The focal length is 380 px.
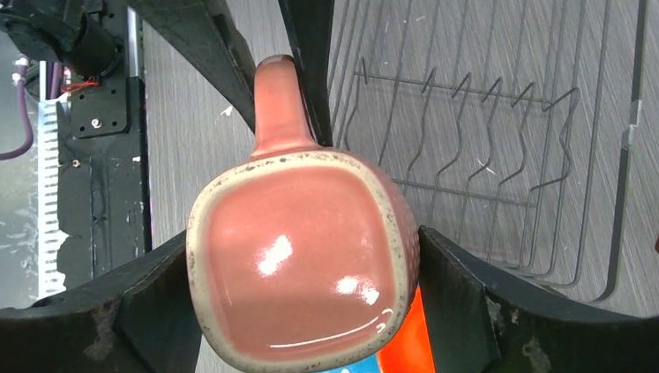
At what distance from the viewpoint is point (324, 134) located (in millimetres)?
164

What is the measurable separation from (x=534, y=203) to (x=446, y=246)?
333 mm

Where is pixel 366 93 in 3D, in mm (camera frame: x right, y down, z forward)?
(42, -104, 432)

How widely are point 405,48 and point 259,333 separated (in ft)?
1.356

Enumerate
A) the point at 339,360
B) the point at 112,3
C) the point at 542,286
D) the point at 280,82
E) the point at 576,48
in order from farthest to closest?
the point at 112,3 > the point at 576,48 > the point at 542,286 > the point at 280,82 > the point at 339,360

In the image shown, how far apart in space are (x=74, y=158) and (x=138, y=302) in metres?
0.447

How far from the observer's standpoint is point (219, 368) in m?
0.395

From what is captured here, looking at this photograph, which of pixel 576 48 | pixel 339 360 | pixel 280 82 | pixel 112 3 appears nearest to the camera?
pixel 339 360

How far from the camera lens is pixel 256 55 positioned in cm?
44.9

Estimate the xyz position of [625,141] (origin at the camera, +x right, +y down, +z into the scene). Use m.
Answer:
(0.306, -0.047, 0.396)

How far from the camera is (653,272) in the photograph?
0.378 metres

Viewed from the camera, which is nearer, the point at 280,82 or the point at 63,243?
the point at 280,82

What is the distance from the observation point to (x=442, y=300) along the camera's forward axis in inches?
4.43

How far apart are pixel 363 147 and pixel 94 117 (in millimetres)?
317

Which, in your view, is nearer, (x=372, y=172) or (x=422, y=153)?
(x=372, y=172)

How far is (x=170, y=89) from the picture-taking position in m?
0.452

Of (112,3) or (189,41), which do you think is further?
(112,3)

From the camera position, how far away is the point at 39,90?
463 millimetres

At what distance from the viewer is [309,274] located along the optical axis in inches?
3.40

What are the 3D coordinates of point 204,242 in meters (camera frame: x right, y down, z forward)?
(-0.029, 0.013, 0.089)

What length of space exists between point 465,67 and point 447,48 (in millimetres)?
29

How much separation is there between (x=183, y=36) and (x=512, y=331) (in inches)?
4.69

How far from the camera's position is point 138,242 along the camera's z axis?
1.386 feet
